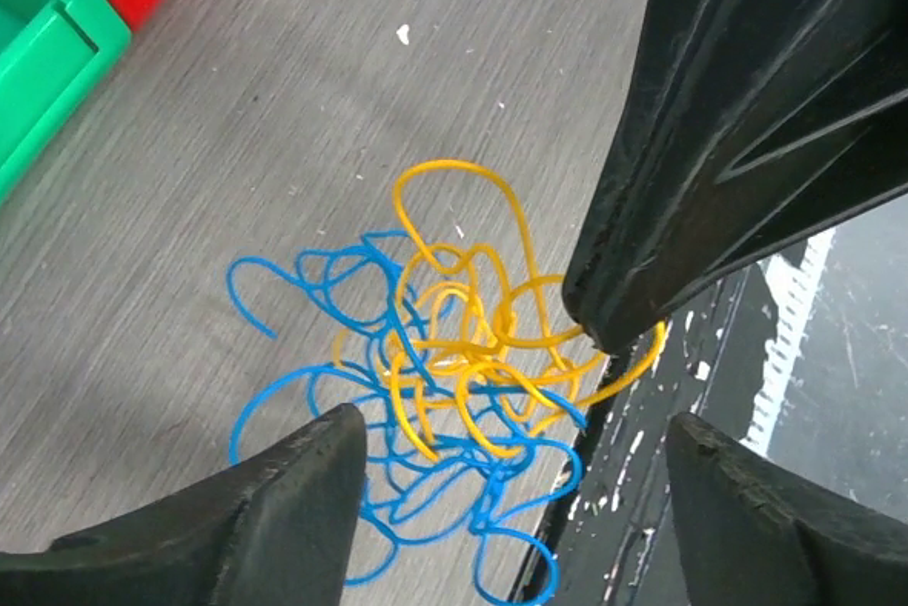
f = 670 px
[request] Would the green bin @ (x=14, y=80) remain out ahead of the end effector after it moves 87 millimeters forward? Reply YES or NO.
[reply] YES.
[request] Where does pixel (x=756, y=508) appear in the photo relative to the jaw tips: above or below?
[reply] Below.
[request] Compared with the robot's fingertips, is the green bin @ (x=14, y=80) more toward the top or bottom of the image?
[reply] Top.
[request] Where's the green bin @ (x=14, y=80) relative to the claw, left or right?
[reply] Left.
